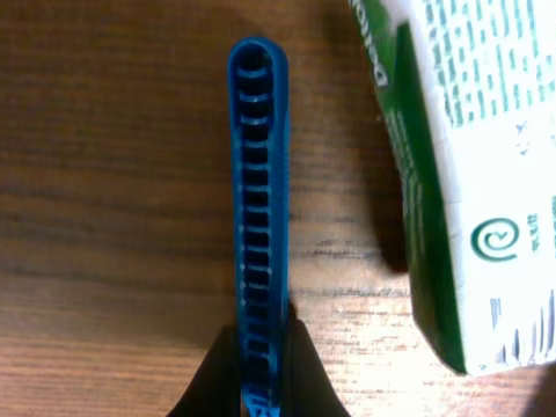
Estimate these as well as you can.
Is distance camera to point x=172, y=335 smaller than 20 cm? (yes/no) Yes.
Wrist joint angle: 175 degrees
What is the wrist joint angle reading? 175 degrees
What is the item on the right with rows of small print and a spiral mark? It looks like a packet or carton with printed text on it.
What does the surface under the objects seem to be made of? Wood, or something wood-look
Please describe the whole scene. A long, narrow blue object with a rounded end and a row of ridges stands out in the middle, above a brown surface with a wood-like grain. On the right is part of a white and green printed package. Dark gripper parts show at the bottom edge.
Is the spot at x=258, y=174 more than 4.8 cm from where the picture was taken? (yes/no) Yes.
